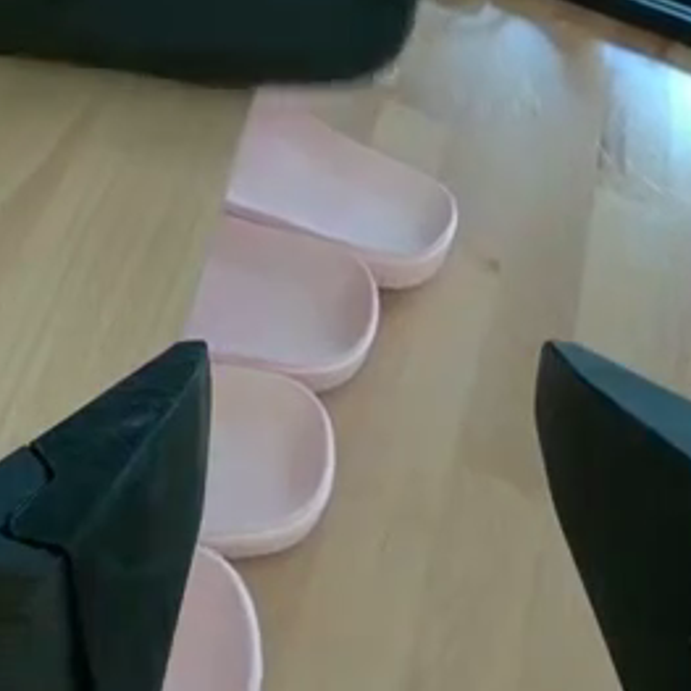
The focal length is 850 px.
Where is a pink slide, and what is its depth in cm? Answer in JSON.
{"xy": [271, 424], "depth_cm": 35.8}
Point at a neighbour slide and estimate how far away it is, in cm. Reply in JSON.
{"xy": [316, 185], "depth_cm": 46.0}
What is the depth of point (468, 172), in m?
0.53
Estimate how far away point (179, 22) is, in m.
0.29
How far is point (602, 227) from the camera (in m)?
0.52
